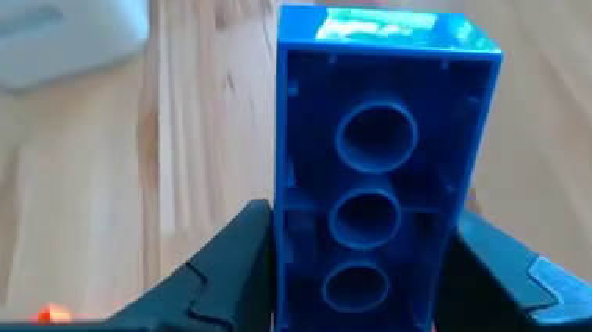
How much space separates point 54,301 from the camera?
286mm

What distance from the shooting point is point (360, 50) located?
0.07 metres

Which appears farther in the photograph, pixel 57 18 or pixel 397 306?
pixel 57 18

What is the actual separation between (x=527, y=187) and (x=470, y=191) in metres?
0.03

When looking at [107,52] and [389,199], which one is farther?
[107,52]

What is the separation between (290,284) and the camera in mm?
97

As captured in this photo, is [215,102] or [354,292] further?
[215,102]

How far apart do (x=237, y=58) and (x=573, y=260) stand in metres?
0.24

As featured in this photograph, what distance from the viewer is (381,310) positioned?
100mm

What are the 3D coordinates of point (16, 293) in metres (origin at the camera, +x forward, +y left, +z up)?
(0.294, 0.160, -0.073)

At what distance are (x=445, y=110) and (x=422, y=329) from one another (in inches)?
1.74

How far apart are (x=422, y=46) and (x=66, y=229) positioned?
0.29 meters

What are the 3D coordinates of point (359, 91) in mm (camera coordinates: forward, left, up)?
(77, -10, 12)

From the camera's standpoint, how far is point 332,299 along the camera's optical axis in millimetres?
95

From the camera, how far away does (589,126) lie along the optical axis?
27.0 cm

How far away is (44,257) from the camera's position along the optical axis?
30.2 centimetres

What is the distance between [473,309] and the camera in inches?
2.92

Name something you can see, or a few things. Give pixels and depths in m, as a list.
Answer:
- blue block (375, 169): 0.080 m
